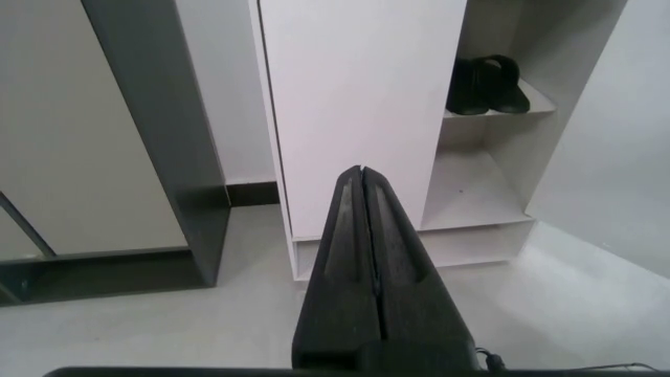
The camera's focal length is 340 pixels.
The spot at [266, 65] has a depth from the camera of 44.6 centimeters.
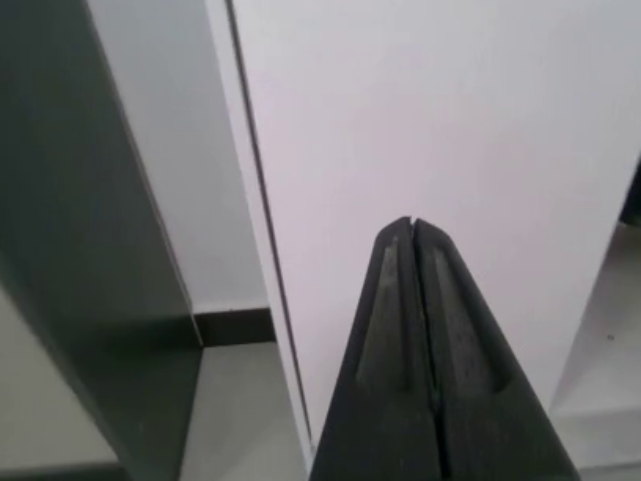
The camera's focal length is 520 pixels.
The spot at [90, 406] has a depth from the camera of 48.3 centimeters.
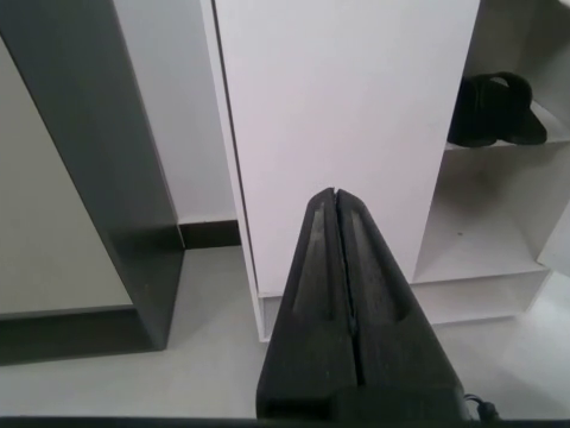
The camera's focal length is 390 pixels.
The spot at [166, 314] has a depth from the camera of 74.0 centimeters.
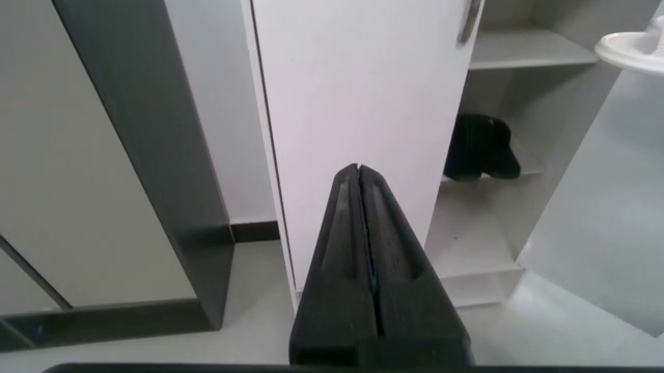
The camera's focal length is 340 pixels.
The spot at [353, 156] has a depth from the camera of 48.5 centimeters.
